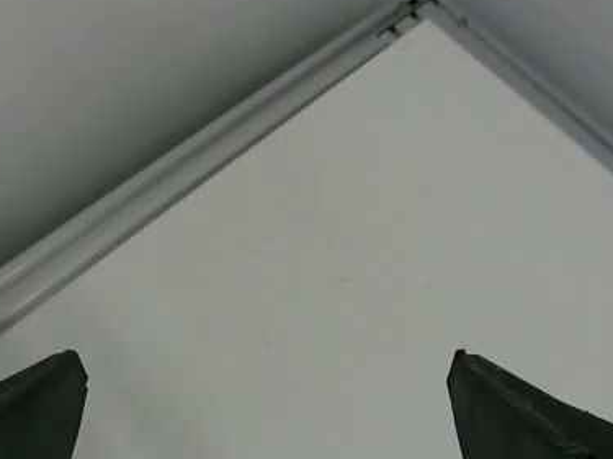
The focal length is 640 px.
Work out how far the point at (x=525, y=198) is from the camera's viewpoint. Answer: ~0.524 meters
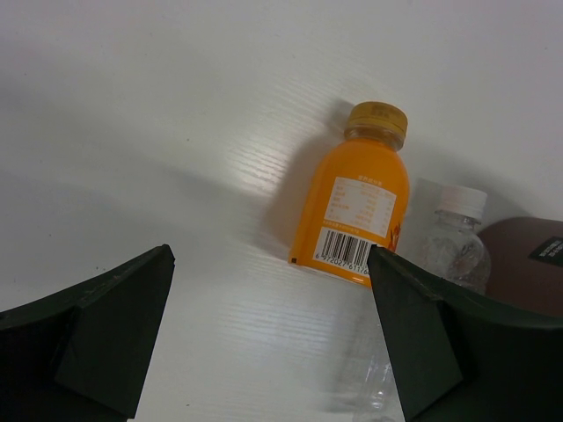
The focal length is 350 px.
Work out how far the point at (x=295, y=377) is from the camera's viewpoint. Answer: ~0.278 meters
